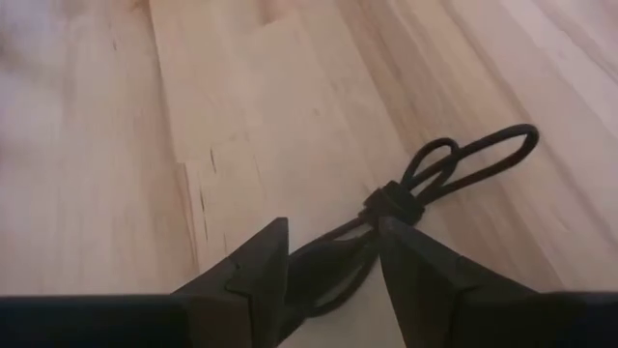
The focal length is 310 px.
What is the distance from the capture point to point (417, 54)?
0.506ft

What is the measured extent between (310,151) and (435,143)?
5.6 cm

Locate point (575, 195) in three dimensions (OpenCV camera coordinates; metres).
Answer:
(0.102, 0.008, 0.117)

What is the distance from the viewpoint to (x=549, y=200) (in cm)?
11.9

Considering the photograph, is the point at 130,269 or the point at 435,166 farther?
the point at 130,269

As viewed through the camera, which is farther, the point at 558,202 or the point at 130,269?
the point at 130,269

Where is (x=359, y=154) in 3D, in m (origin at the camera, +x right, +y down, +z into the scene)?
(0.024, -0.010, 0.145)

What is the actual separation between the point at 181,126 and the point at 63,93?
0.352 ft

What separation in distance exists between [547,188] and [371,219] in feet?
0.226

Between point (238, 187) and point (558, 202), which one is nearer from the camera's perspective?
point (558, 202)

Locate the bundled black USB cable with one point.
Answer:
(424, 188)

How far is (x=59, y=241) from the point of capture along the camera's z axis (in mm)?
172

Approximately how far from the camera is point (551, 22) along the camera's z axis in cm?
14.2

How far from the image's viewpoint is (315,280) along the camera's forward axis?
0.408ft

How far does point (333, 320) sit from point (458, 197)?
71 millimetres

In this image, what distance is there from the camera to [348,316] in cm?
12.3

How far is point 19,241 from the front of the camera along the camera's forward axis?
0.179 metres

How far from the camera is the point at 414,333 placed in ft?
0.263
